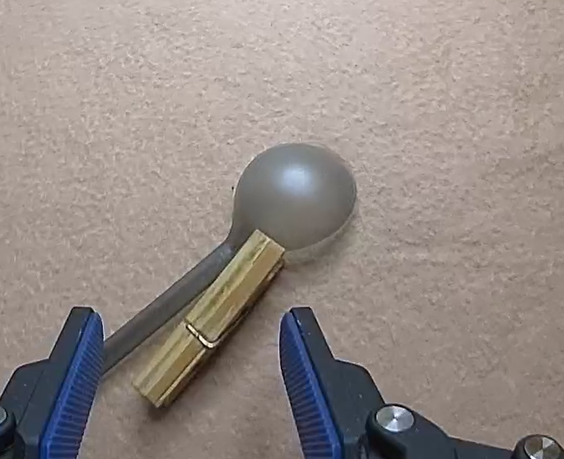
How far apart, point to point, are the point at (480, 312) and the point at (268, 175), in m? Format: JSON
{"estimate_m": 0.082}

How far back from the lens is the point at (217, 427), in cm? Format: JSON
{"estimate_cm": 14.8}

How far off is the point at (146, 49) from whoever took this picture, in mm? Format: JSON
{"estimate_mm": 186}

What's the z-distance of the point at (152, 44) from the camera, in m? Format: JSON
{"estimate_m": 0.187}

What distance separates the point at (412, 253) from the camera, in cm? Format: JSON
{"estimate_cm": 15.9}

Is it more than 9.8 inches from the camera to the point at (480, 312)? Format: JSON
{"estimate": false}

